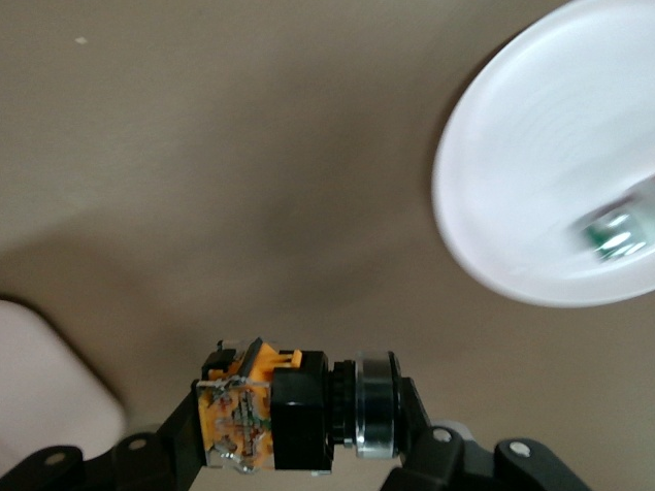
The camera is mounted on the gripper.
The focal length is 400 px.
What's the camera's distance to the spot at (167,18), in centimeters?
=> 23.3 cm
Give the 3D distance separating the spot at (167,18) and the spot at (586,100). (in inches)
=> 9.7 in
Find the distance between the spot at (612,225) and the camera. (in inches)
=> 9.3 in
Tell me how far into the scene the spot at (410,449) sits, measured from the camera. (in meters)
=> 0.118 m
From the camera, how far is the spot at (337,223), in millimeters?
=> 284 mm
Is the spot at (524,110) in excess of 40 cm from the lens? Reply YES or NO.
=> NO
